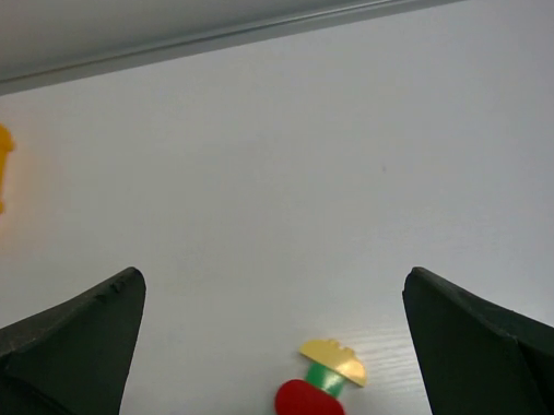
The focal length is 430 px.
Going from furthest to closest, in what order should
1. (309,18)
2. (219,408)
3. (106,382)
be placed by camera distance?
1. (309,18)
2. (219,408)
3. (106,382)

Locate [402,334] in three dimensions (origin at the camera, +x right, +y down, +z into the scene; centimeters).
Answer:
(11.7, 11.9, 39.8)

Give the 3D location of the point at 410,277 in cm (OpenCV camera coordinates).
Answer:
(4.4, 2.4, 14.3)

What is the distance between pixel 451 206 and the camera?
0.439 metres

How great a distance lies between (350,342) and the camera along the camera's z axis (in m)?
0.402

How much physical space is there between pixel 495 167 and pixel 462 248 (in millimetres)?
99

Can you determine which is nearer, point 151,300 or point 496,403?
point 496,403

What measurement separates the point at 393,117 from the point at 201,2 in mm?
305

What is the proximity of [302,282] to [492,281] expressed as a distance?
0.182 meters

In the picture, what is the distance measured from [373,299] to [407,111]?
0.219 metres

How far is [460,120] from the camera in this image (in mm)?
476

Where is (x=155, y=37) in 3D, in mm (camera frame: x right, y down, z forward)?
(-174, -244, 618)

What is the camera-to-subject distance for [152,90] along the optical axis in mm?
557

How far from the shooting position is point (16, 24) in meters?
0.578

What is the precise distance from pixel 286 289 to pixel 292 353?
61mm

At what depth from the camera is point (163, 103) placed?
1.790 feet

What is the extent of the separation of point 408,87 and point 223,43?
0.836 ft

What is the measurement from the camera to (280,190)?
474mm

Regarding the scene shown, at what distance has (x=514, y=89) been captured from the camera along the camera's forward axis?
0.483m

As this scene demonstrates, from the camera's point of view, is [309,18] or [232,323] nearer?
[232,323]

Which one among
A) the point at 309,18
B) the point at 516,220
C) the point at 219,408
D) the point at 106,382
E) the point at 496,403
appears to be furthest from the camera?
the point at 309,18

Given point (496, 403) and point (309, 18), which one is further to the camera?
point (309, 18)

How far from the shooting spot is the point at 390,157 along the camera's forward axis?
0.470m
